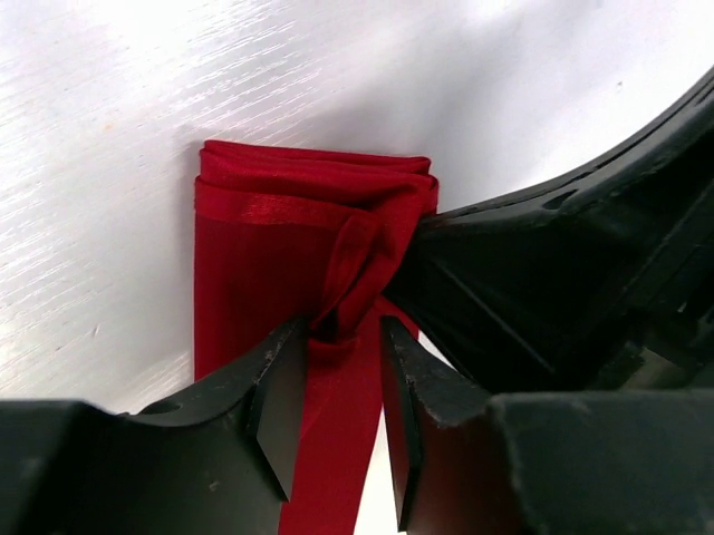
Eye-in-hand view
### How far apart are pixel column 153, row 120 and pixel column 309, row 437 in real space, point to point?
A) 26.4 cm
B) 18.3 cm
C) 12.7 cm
C)

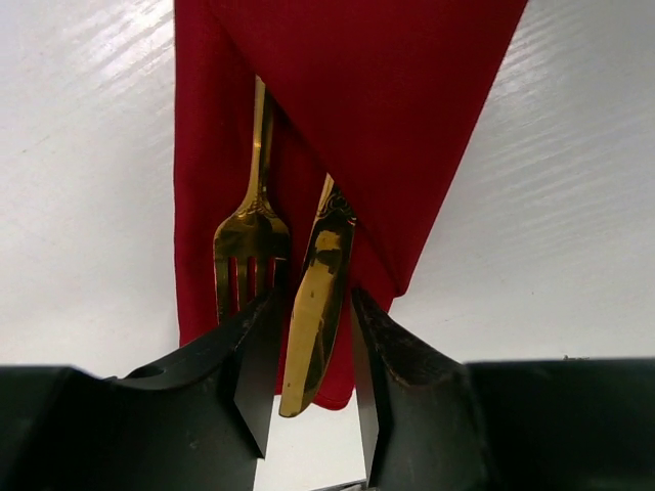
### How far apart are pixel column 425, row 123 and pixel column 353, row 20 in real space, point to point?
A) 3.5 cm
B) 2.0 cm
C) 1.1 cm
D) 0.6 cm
A)

